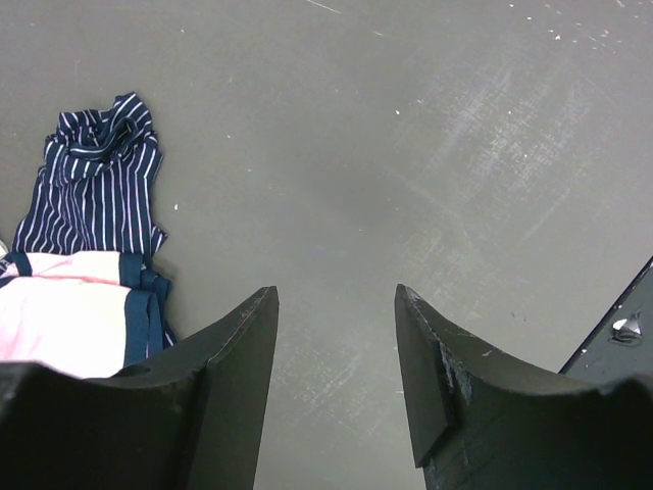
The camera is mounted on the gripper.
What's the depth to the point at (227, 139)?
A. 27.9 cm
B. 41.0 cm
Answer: A. 27.9 cm
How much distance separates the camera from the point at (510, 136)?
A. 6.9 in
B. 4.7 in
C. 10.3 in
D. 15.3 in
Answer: C. 10.3 in
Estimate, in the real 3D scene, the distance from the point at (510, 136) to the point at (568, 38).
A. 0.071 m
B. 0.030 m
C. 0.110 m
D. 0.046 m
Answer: A. 0.071 m
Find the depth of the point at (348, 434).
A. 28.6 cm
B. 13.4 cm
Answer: A. 28.6 cm
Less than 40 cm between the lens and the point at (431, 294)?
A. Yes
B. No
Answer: A. Yes
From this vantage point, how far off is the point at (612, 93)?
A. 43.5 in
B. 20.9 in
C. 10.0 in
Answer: C. 10.0 in
